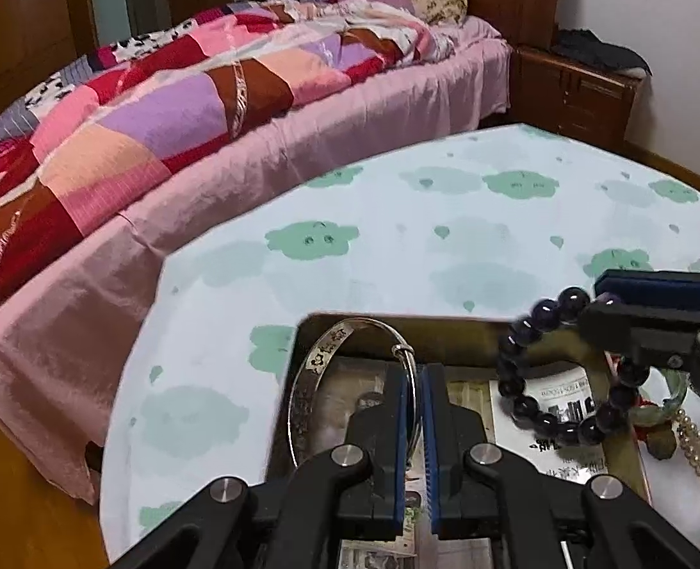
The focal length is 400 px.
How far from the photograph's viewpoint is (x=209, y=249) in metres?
0.29

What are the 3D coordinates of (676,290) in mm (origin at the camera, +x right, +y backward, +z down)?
(109, -99, 3)

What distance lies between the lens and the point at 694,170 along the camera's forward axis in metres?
1.24

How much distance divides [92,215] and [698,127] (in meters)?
2.11

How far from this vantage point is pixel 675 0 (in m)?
0.86

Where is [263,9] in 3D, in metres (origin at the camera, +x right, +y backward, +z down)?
(-0.353, -1.151, -0.979)

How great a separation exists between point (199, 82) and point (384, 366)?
78.3 centimetres

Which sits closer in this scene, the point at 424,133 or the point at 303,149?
the point at 303,149

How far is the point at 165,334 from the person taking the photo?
0.24 meters

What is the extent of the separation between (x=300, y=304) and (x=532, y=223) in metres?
0.19

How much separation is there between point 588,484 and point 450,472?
29 millimetres

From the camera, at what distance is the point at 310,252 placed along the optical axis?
0.27 m

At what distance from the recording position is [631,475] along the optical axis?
0.385ft

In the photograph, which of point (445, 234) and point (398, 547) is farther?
point (445, 234)

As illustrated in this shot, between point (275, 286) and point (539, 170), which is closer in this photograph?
point (275, 286)

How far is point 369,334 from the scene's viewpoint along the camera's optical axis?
195 mm

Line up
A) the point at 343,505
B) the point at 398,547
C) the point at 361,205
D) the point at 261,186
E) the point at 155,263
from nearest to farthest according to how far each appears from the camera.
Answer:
1. the point at 343,505
2. the point at 398,547
3. the point at 361,205
4. the point at 155,263
5. the point at 261,186

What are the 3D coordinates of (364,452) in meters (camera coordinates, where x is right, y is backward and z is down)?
(0.002, -0.079, 0.036)

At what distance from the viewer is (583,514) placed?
5.7cm

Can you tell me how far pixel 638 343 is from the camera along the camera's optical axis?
3.69 inches

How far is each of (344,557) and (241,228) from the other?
236 mm

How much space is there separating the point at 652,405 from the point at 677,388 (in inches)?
1.04

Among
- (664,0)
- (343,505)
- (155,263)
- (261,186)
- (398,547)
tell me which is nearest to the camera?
(343,505)
